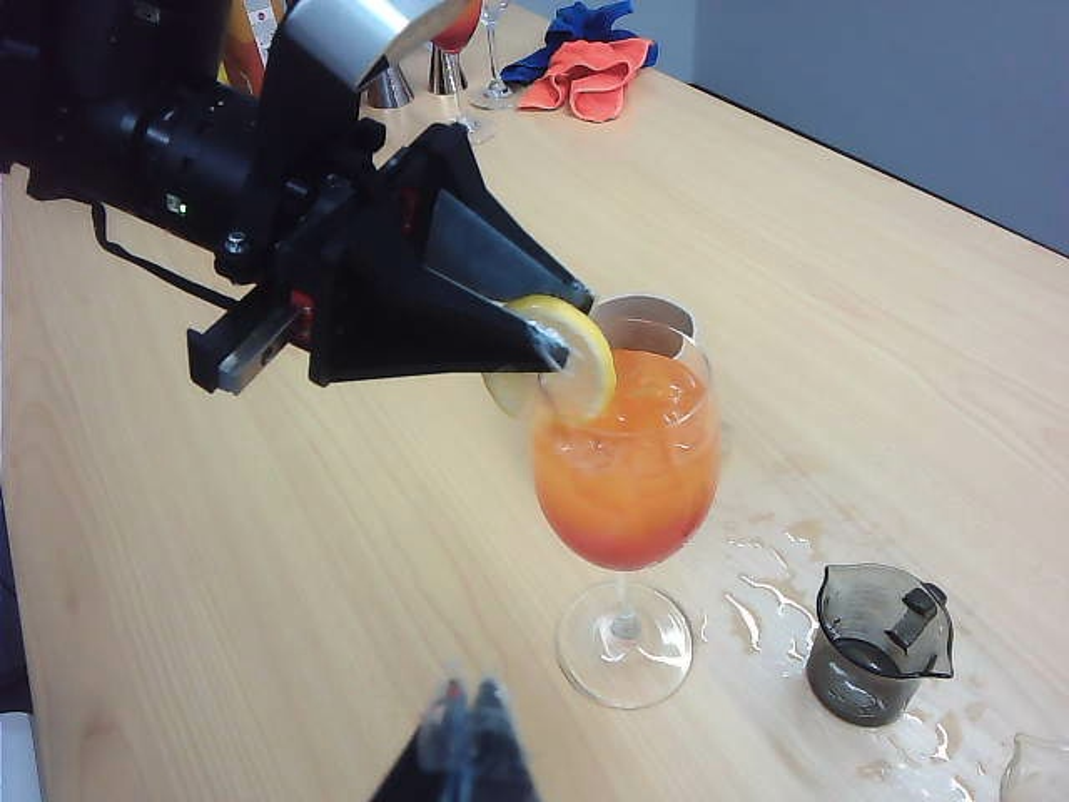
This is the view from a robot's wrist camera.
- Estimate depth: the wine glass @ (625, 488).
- 27.2 cm, roughly.
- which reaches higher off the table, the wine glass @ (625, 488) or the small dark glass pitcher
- It's the wine glass.
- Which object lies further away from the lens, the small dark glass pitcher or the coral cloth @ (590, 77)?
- The coral cloth is further.
